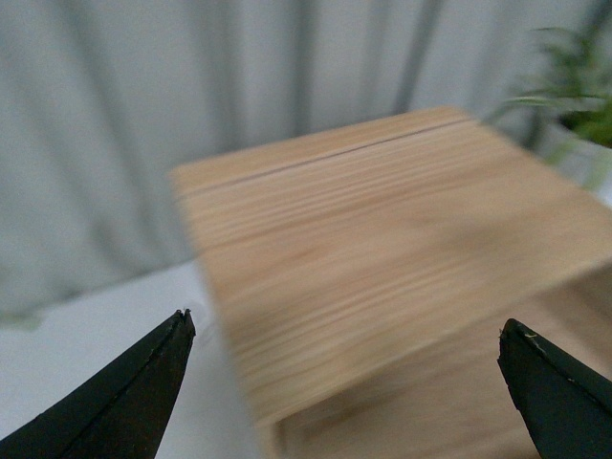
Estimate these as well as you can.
Query: What's the camera depth reading for pixel (x=529, y=295)?
Result: About 24.4 cm.
Query: What's the camera depth reading for pixel (x=344, y=156)?
Result: About 36.6 cm.
Query: What's the camera depth reading for pixel (x=430, y=201)?
Result: About 31.2 cm.
Query: What's the camera depth reading for pixel (x=67, y=234)?
Result: About 43.0 cm.
